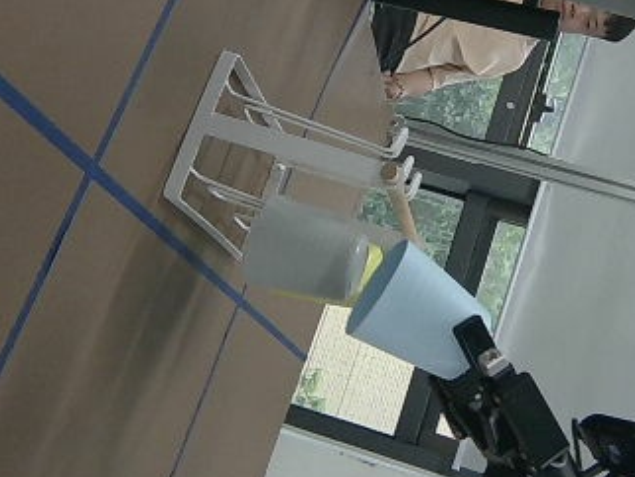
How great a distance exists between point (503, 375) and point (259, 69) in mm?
357

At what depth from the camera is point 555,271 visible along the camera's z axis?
2.676 m

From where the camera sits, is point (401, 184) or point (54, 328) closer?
point (54, 328)

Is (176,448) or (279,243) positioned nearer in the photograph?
(279,243)

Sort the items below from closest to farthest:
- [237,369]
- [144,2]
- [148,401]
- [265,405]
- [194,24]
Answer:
[144,2] → [194,24] → [148,401] → [237,369] → [265,405]

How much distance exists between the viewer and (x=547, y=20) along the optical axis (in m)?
1.177

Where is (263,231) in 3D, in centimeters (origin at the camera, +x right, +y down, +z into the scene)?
(-4.1, -0.6, 72.4)

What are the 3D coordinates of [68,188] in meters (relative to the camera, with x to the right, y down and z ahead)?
(-0.156, -0.033, 0.604)

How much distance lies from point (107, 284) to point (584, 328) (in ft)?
7.056

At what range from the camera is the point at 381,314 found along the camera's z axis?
70.3 cm

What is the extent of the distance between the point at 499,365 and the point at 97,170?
1.076 ft

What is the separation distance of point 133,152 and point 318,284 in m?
0.171

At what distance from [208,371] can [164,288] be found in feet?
0.662

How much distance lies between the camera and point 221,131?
29.15 inches

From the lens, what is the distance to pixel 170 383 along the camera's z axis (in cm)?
87.9

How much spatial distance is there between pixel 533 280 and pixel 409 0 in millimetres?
1612

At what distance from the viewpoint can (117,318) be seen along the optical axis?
731 millimetres

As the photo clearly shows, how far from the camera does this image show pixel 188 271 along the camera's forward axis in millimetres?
837

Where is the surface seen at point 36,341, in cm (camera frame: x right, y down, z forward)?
(-17.9, 6.5, 62.8)

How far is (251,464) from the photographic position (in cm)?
124.8

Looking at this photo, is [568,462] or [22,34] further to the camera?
[568,462]

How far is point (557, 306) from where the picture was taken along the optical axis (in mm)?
2652

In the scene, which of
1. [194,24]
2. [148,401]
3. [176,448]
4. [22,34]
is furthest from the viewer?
[176,448]
